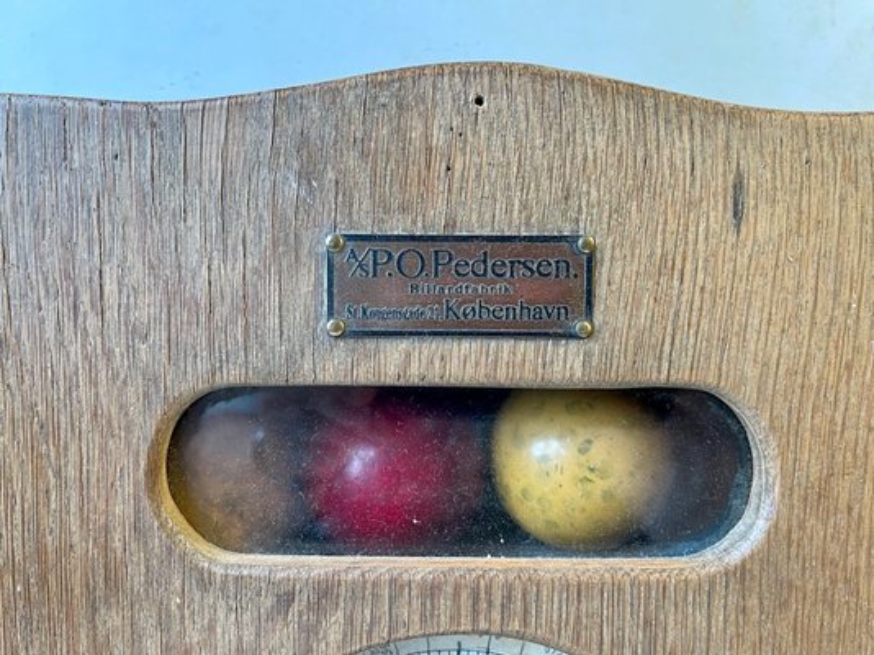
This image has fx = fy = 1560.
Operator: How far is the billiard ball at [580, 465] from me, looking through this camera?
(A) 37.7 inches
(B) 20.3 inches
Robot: B
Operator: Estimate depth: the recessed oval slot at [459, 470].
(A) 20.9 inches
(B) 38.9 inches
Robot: A
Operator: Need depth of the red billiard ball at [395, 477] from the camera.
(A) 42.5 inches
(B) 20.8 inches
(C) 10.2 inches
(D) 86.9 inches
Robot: B
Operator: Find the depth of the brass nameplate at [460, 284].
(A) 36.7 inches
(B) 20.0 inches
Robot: B
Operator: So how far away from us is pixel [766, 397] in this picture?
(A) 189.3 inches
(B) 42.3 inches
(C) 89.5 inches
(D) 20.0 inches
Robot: D
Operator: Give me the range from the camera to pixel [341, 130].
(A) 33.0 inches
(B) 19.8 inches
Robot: B
